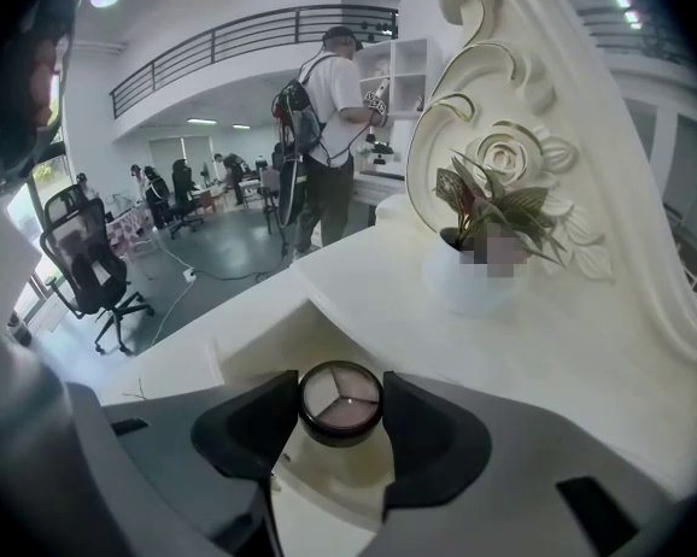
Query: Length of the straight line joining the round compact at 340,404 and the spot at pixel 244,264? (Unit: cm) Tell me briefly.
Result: roughly 196.8 centimeters
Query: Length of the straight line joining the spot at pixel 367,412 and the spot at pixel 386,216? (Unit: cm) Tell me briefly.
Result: roughly 19.7 centimeters
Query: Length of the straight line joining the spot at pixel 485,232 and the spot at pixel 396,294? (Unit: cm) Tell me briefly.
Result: roughly 7.0 centimeters
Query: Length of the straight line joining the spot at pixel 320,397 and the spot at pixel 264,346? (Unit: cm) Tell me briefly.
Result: roughly 6.4 centimeters
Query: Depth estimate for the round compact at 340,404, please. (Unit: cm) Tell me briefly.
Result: It's roughly 8.5 centimeters from the lens.
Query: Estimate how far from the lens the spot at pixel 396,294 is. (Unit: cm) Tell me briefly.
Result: 12.7 centimeters, roughly.
